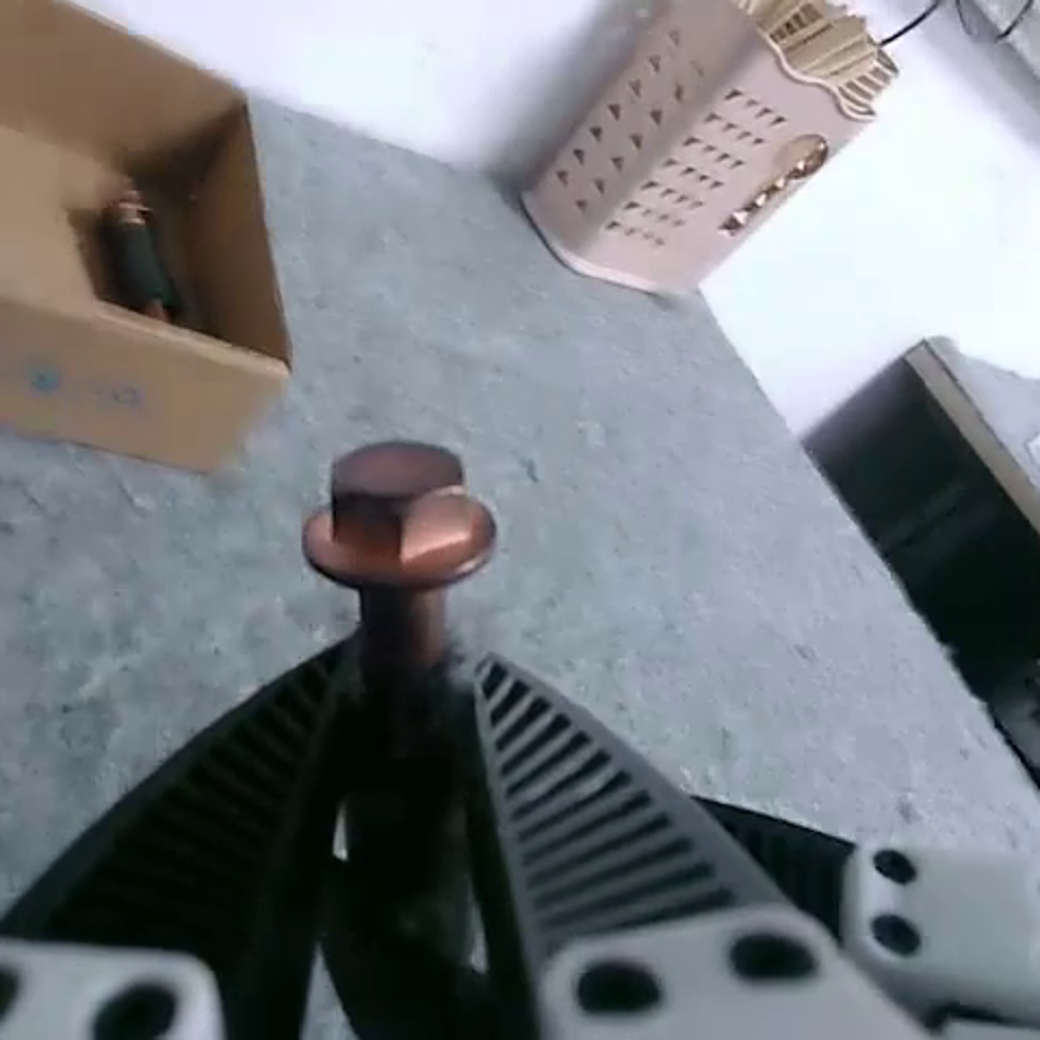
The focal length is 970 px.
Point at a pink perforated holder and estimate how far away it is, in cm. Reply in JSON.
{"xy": [700, 131], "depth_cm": 53.3}
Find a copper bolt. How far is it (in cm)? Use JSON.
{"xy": [399, 523], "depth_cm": 10.2}
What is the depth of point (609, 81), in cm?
57.7
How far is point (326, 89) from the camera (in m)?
0.502
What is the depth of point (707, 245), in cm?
62.6
